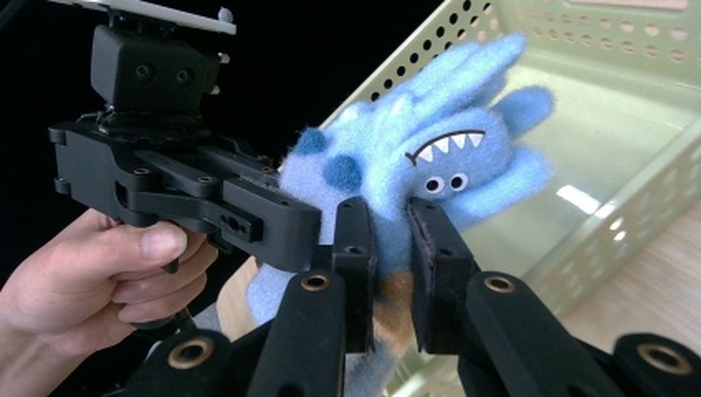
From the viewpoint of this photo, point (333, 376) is 1.7 inches away.
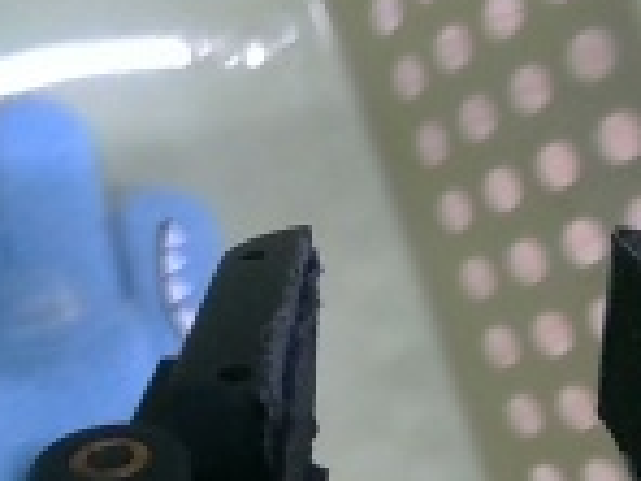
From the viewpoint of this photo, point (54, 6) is 7.6 inches away.
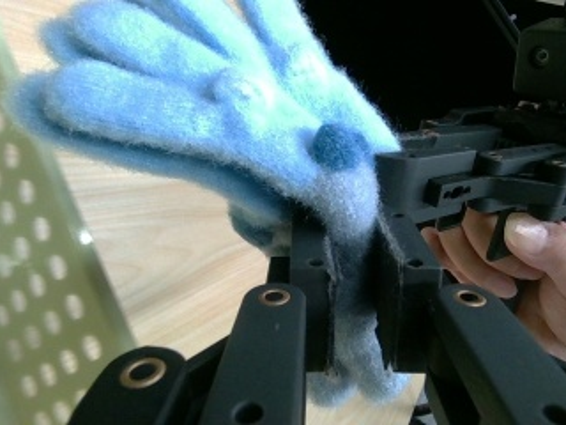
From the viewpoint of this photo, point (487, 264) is 7.1 inches away.
